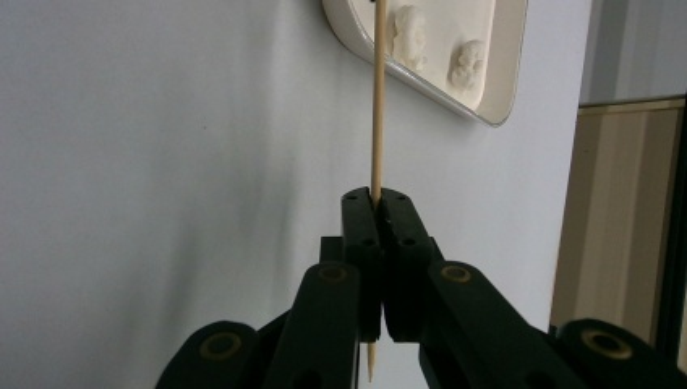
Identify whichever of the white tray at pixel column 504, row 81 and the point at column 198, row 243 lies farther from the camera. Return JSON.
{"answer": "white tray at pixel column 504, row 81"}
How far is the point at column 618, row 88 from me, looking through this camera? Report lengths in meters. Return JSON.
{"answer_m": 1.058}
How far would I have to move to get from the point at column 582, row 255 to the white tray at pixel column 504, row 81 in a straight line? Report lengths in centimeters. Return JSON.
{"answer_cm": 119.9}
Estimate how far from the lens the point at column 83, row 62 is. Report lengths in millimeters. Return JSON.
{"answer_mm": 80}
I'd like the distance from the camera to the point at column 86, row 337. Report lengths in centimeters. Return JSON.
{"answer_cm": 8.4}
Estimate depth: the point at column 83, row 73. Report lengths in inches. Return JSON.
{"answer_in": 3.1}
